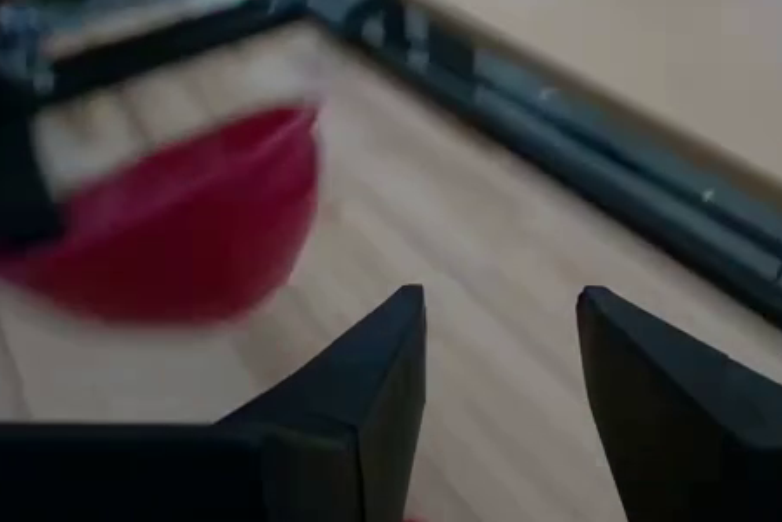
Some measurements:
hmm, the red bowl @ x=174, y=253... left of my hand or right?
left
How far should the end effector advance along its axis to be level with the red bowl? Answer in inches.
1.5 inches
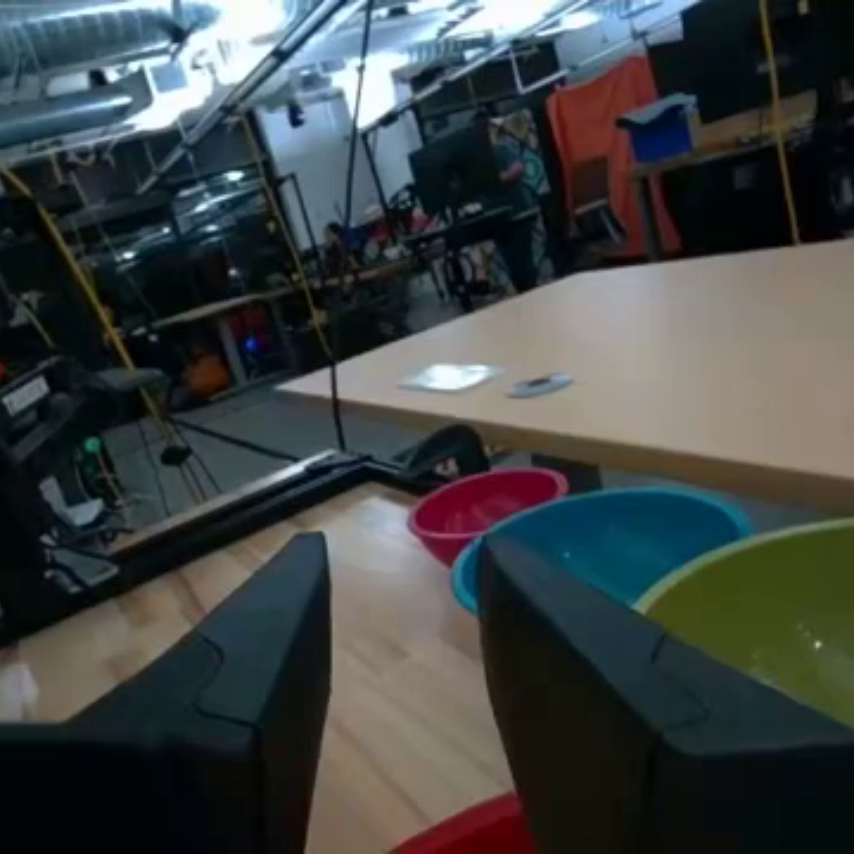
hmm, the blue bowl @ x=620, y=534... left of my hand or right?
right
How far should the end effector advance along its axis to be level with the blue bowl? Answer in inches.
13.1 inches
